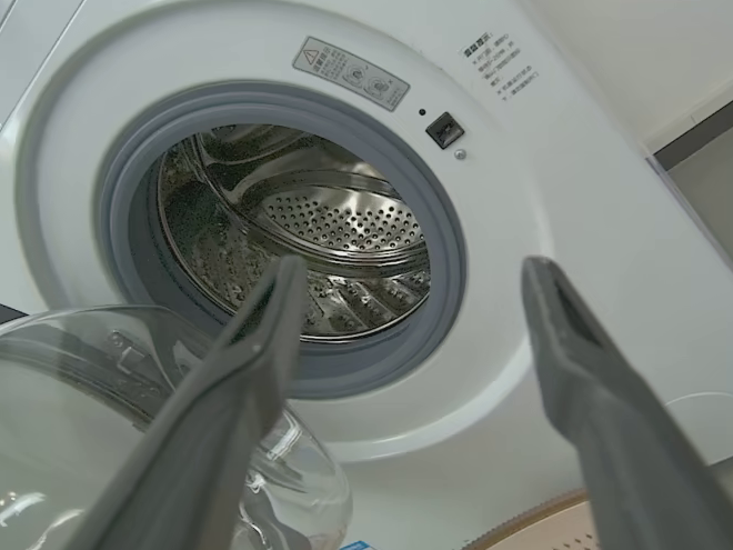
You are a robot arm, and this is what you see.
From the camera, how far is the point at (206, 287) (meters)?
About 0.626 meters
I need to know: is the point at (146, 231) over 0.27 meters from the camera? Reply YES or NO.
YES
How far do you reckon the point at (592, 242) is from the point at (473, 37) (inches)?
About 7.3 inches
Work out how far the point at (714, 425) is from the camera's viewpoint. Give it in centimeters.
About 52.2 centimeters
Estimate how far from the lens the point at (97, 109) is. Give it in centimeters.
About 44.3 centimeters
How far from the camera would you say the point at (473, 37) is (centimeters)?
About 34.8 centimeters
